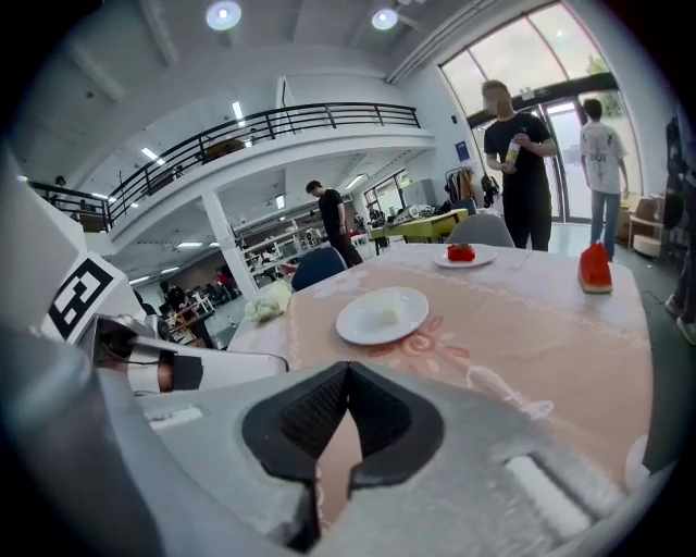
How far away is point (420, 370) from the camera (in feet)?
0.49

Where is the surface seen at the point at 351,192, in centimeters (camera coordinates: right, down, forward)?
(7.5, -252.5, 446.4)

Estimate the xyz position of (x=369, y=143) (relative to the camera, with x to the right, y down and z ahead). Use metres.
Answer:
(0.400, -2.721, 2.740)

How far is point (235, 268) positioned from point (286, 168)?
2.09m

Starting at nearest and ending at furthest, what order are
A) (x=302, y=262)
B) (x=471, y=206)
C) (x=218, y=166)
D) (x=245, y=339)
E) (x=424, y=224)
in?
(x=245, y=339) → (x=302, y=262) → (x=424, y=224) → (x=471, y=206) → (x=218, y=166)

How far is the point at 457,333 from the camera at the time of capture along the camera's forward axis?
17.2 centimetres

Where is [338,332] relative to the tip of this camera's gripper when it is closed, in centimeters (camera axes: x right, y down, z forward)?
(-0.9, 2.7, 13.3)

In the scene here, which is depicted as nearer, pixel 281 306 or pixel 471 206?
pixel 281 306

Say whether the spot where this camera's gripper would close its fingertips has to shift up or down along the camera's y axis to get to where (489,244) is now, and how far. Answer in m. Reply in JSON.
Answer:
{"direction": "up", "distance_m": 0.194}

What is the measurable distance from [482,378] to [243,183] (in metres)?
3.77

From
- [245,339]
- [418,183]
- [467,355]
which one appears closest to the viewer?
[467,355]

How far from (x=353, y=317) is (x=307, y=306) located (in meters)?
0.17

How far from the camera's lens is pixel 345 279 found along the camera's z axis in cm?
50.1

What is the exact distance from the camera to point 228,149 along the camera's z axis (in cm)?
221.7

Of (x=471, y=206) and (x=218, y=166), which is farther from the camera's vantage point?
(x=218, y=166)

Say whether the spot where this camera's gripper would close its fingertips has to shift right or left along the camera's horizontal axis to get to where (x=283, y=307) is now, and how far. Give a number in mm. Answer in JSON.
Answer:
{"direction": "left", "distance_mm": 161}

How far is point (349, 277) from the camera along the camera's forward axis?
49.4 cm

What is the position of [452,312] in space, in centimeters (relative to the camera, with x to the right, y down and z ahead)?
(14.6, 4.8, 20.7)

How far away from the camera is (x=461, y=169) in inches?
112.71

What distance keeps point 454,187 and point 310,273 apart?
3955mm

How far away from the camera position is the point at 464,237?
0.67m

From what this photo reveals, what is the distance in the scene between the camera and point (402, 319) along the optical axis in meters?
0.24

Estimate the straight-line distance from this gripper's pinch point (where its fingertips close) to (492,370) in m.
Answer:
0.14

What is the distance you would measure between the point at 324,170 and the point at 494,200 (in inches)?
151.15

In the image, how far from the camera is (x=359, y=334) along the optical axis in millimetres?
230

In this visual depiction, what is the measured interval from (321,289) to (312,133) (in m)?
3.26

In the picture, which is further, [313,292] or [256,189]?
[256,189]
